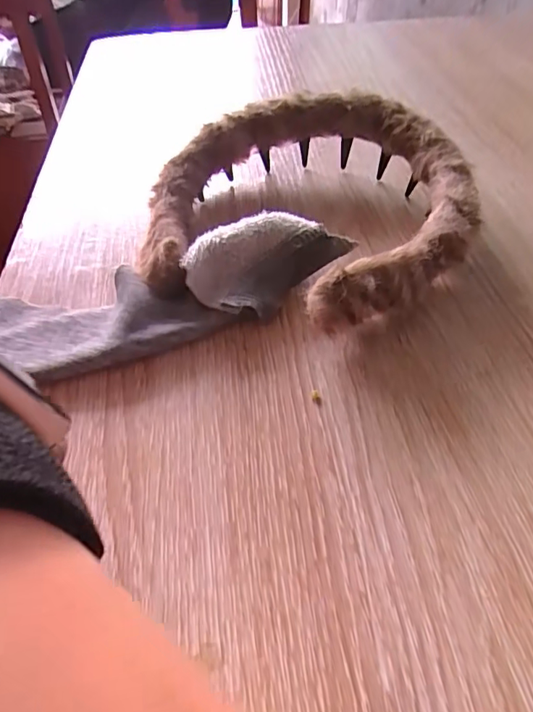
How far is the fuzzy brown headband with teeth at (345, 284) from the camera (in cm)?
24.3
